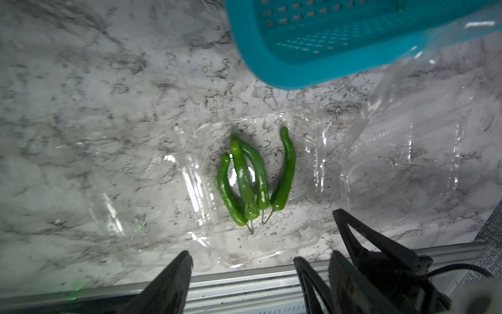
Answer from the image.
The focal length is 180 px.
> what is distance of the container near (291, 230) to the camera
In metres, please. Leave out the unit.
0.289
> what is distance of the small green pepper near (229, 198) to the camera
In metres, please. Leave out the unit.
0.223
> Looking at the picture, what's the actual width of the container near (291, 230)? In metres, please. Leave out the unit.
0.188
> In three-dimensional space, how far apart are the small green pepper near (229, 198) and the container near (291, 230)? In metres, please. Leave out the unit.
0.130
